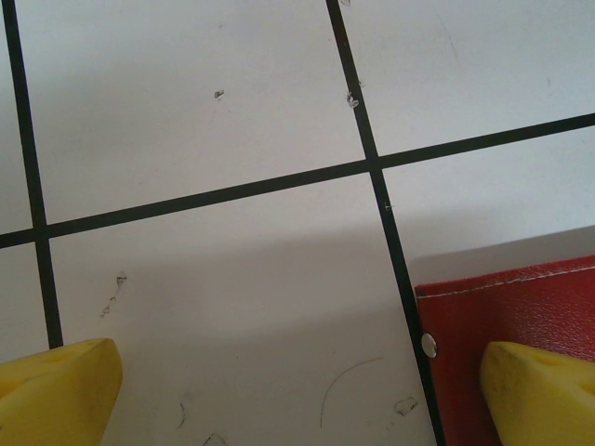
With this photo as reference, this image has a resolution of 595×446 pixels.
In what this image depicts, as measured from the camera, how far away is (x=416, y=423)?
0.335 ft

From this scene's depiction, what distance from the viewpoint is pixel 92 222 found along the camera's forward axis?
0.106 metres

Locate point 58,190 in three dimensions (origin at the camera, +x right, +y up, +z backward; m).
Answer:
(-0.070, 0.010, -0.107)

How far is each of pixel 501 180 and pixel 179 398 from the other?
114 millimetres

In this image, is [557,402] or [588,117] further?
[588,117]

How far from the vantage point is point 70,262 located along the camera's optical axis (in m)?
0.105

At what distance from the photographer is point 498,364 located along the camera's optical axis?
0.087 m

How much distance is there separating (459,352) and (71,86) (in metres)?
0.137

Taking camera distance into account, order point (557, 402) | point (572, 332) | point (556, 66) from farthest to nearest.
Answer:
point (556, 66), point (572, 332), point (557, 402)

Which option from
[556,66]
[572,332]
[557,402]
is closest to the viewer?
[557,402]

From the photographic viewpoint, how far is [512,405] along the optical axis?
82mm

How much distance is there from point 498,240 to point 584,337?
0.033 meters

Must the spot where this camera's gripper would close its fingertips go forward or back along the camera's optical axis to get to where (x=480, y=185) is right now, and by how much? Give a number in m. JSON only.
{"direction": "forward", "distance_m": 0.018}

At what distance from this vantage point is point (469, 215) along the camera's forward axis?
0.111 metres

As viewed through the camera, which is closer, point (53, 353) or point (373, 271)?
point (53, 353)

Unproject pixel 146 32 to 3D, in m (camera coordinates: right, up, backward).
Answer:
(-0.047, 0.061, -0.115)

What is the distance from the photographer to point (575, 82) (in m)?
0.118

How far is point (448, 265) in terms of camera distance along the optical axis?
10.8 cm

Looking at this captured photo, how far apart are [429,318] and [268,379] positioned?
4.7cm

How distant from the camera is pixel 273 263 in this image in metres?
0.107

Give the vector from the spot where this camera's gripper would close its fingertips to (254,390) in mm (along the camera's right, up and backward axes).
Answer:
(-13, -12, -8)

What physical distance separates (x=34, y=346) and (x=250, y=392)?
0.201 feet

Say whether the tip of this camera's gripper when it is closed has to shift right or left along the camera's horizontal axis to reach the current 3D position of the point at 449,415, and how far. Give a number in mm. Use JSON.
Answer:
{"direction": "right", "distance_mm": 40}

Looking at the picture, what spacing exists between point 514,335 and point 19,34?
170 millimetres

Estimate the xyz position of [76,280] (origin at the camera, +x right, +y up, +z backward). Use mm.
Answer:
(-62, -16, -104)

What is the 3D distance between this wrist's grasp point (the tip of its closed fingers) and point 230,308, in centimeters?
2.5
